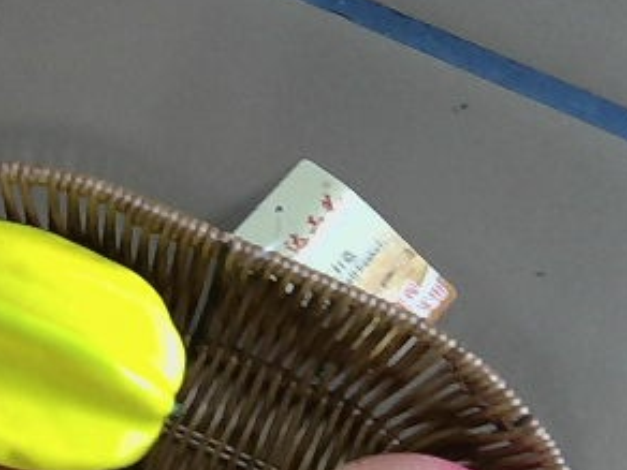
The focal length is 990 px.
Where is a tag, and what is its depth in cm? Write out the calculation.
Location: (316, 222)
Endpoints: (268, 195), (434, 271)
Size in pixels = √((434 − 268)² + (271 − 195)²) = 183 px
Actual size ≈ 6.4 cm
Depth = focal length × actual size ÷ size in pixels = 990 × 6.4 ÷ 183 = 34.6 cm
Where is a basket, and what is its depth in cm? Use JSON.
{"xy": [316, 374], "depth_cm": 33.3}
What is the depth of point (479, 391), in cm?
30.5
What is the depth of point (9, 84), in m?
0.359
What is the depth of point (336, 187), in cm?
34.7
